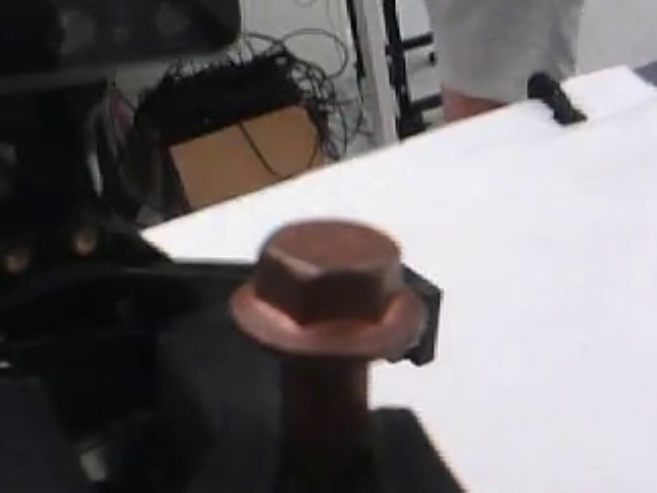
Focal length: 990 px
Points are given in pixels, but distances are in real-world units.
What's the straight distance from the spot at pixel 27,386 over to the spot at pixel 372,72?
approx. 194.1 cm
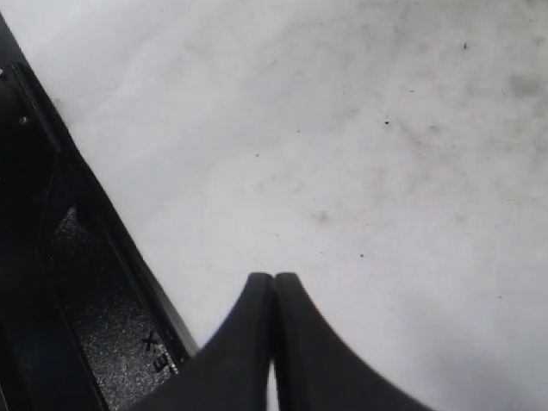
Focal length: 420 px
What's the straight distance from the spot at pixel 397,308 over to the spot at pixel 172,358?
approx. 15.5 cm
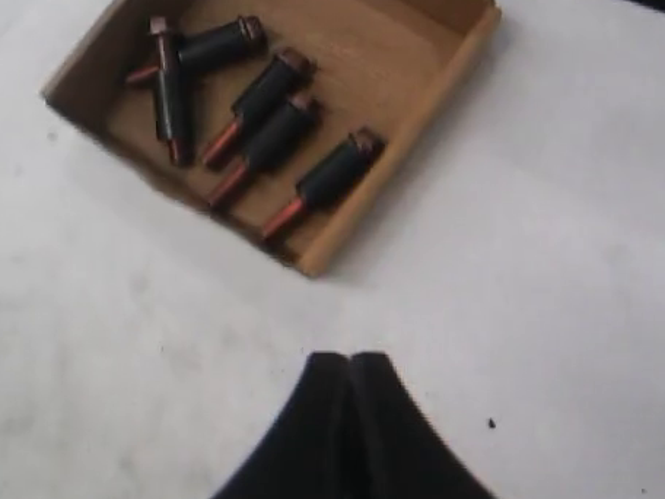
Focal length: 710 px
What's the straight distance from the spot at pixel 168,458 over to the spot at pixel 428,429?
approx. 26.5 cm
